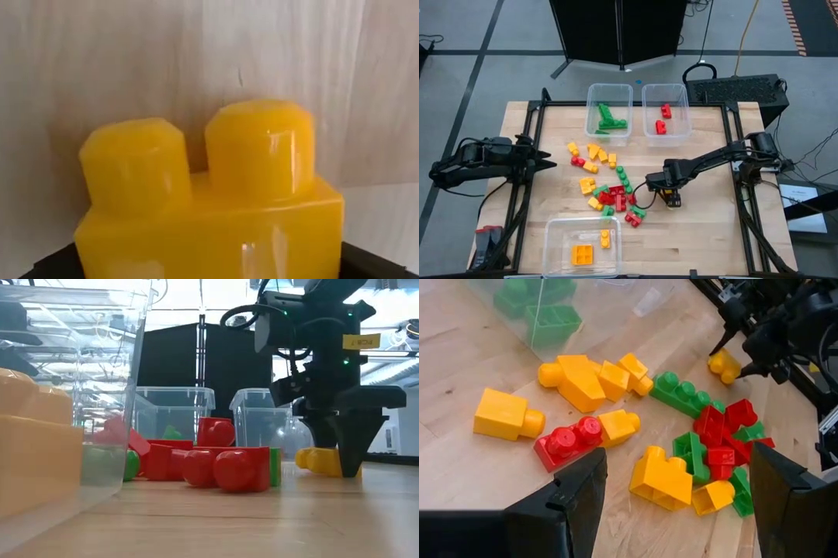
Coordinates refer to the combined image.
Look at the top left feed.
Prompt: Robot: what's my move to the yellow block at column 209, row 231 in my own frame, on all axes?
Response: 0.4 cm left, 2.0 cm up, 3.1 cm back

